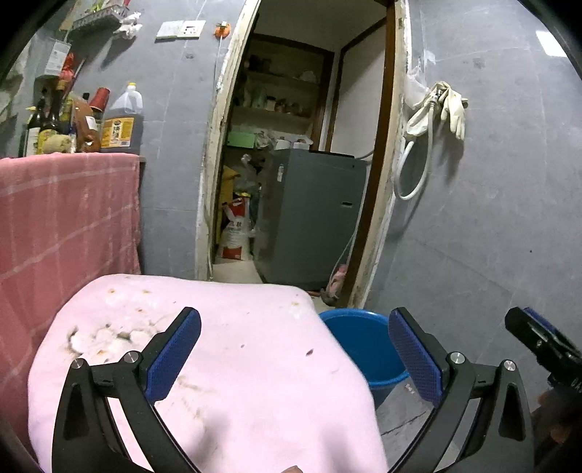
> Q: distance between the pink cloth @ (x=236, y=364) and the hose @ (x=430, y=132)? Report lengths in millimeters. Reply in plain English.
As the crow flies, the pink cloth @ (x=236, y=364) to the hose @ (x=430, y=132) is 936 mm.
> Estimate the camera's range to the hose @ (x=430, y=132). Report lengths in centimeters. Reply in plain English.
The range from the camera to the hose @ (x=430, y=132) is 66 cm.
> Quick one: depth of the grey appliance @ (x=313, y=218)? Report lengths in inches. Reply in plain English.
Measured from the camera, the grey appliance @ (x=313, y=218) is 48 in away.
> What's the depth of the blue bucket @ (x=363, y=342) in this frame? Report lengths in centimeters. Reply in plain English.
In this image, the depth of the blue bucket @ (x=363, y=342) is roughly 56 cm.
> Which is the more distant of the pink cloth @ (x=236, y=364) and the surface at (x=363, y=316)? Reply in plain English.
Of the pink cloth @ (x=236, y=364) and the surface at (x=363, y=316), the more distant from the viewpoint is the surface at (x=363, y=316).
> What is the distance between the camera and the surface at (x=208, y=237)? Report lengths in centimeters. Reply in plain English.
Measured from the camera, the surface at (x=208, y=237) is 76 cm away.
